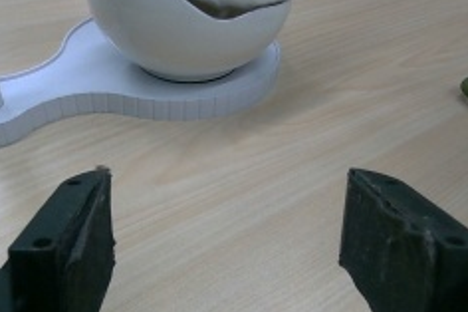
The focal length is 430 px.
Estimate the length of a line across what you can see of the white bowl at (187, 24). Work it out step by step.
Actual span ≈ 11.1 cm
Edge pixels: (87, 1), (263, 49)
Apparent span = √((263 - 87)² + (49 - 1)²) = 182 px
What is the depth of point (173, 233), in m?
0.206
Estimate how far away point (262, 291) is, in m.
0.184
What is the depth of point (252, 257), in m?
0.197
